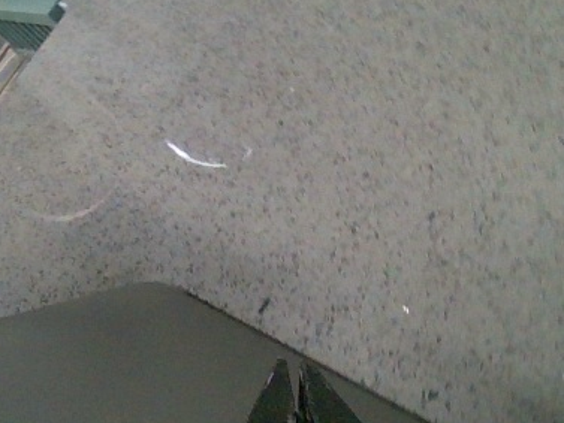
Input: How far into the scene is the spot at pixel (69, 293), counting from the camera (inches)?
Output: 13.3 inches
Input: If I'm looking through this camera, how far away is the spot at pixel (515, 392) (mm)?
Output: 209 millimetres
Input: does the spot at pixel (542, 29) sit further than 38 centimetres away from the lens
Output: no
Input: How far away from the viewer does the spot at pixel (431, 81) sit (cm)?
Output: 30.1 centimetres
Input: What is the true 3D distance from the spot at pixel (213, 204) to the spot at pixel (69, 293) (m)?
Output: 0.103 metres
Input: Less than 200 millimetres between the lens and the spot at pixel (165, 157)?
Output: no
